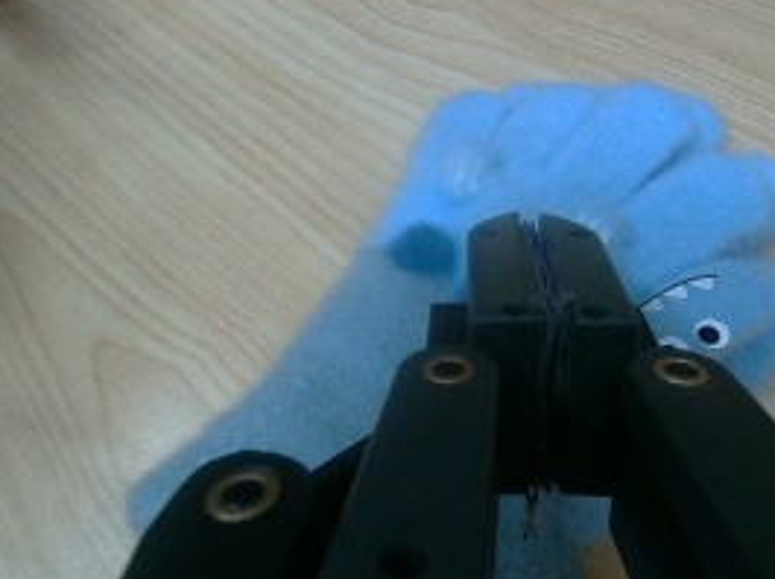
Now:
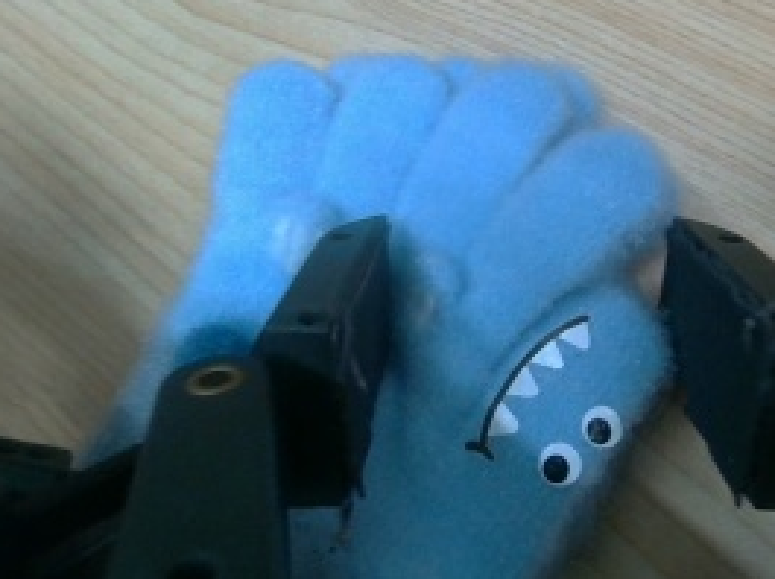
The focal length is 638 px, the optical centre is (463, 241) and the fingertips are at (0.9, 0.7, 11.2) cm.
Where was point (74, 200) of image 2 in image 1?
[270, 177]
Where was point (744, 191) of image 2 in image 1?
out of view
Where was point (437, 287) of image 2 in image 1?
[604, 236]
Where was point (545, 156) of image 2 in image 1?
[680, 159]
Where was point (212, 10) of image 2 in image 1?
[383, 37]
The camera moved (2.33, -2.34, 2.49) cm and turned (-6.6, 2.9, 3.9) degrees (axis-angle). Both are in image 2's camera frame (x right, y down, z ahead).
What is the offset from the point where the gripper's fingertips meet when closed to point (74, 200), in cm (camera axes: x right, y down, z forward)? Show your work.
Match in image 1: (270, 177)
Lens distortion: small
Without the rotation = (270, 177) rotated by (6.6, -2.9, -3.9) degrees = (224, 115)
Parallax in x = 224 − 74 = 150 px
Pixels from centre = 224 − 463 = -239 px
Depth = (focal length × move right − pixels from centre × move ahead) ÷ parallax = (638 × 2.33 − (-239) × 2.49) ÷ 150 = (1486.54 − (-595.11)) ÷ 150 = 2081.65 ÷ 150 = 13.9 cm
Right of the camera = (x − centre x) × depth ÷ focal length = (74 − 463) × 13.9 ÷ 638 = -8.5 cm
Down from the camera = (y − centre y) × depth ÷ focal length = (200 − 241) × 13.9 ÷ 638 = -0.9 cm
Offset = (right, down, depth) − fingertips = (-8.5, -0.9, 13.9) − (0.9, 0.7, 11.2) = (-9.4, -1.6, 2.7) cm
Would the fingertips close on that exact spot? no
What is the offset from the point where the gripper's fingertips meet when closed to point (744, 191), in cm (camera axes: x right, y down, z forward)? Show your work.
Match in image 1: out of view, so can't triangulate
Depth ≈ 11.7 cm
Right of the camera = (x − centre x) × depth ÷ focal length = (744 − 463) × 11.7 ÷ 638 = 5.2 cm
Down from the camera = (y − centre y) × depth ÷ focal length = (191 − 241) × 11.7 ÷ 638 = -0.9 cm
Offset = (right, down, depth) − fingertips = (5.2, -0.9, 11.7) − (0.9, 0.7, 11.2) = (4.3, -1.6, 0.5) cm
Would the fingertips close on that exact spot? maybe
